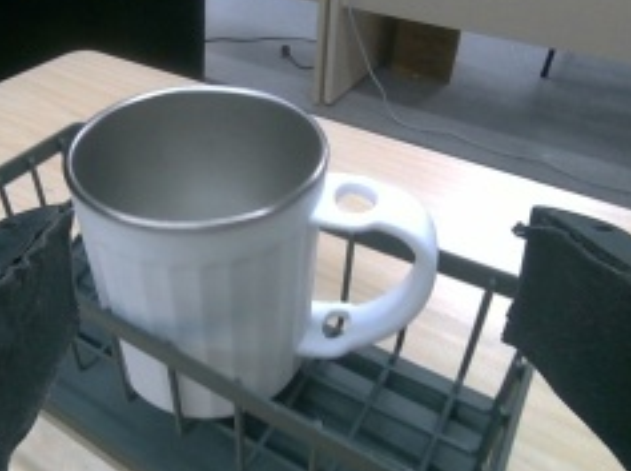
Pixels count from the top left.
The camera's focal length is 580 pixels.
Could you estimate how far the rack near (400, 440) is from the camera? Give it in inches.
9.0 inches
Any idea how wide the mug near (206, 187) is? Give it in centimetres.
8.8 centimetres
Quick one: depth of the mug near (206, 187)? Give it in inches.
9.0 inches
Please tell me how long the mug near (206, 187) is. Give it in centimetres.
12.9 centimetres
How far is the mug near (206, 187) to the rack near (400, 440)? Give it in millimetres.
127 millimetres
